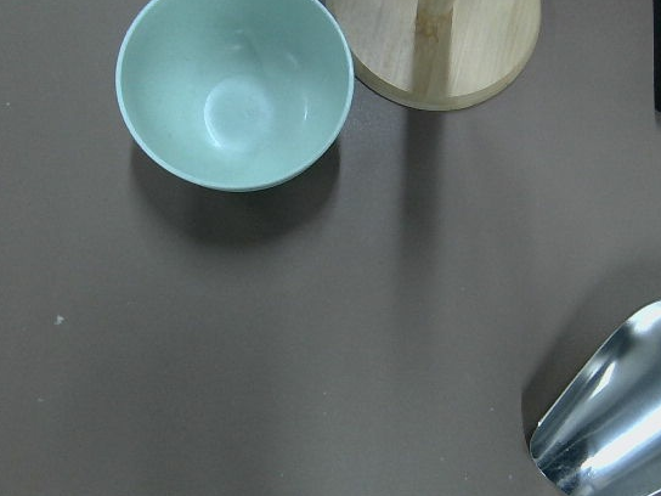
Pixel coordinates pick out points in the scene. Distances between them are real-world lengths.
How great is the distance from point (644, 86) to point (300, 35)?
0.805ft

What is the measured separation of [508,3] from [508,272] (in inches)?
7.37

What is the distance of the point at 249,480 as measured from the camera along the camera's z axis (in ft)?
1.117

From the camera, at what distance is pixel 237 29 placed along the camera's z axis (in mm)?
357

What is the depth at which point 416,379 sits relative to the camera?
1.160 ft

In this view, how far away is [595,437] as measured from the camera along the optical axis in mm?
335

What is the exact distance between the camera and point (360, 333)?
35.7 cm

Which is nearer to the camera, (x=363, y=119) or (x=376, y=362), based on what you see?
(x=376, y=362)

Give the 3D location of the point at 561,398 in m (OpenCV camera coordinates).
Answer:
(0.138, 0.089, 0.332)

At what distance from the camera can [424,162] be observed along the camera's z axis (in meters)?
0.376

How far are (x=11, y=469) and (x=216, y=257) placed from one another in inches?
6.80

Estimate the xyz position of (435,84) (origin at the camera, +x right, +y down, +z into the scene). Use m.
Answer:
(0.070, -0.110, 0.375)

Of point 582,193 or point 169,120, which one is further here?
point 582,193

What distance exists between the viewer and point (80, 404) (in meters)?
0.343

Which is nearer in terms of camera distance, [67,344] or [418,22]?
[67,344]

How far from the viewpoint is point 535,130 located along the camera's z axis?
383 millimetres

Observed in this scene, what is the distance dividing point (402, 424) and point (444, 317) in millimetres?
72
